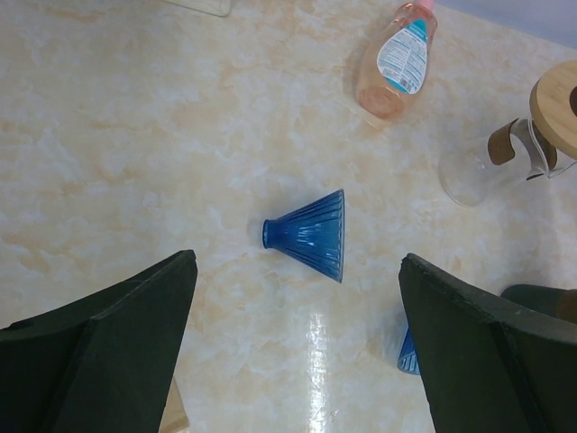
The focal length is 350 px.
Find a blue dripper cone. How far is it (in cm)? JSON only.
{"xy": [309, 234], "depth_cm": 34.2}
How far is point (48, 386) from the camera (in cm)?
6.4
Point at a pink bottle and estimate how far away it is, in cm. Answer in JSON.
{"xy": [395, 60], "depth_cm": 43.5}
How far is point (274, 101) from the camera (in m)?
0.427
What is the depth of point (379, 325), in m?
0.396
